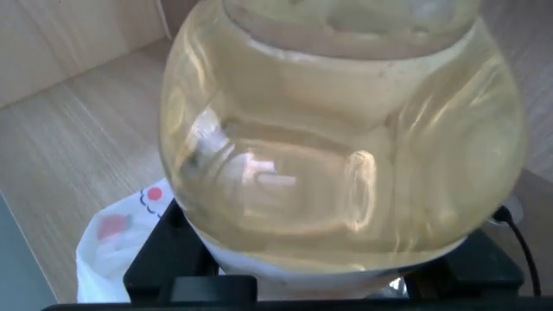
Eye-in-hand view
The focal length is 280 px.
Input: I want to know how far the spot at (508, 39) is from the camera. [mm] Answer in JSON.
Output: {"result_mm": 299}
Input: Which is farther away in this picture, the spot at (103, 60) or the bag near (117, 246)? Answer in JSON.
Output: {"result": "spot at (103, 60)"}
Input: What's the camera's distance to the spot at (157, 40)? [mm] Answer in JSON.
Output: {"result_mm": 518}
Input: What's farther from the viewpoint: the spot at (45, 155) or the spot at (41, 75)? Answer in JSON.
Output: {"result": "spot at (41, 75)"}
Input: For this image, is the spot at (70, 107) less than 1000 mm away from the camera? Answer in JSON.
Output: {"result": true}
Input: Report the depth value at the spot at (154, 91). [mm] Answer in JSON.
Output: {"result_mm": 453}
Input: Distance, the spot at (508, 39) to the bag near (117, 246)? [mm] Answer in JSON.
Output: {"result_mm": 429}
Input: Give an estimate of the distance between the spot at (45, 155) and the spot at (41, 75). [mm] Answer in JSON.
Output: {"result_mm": 143}
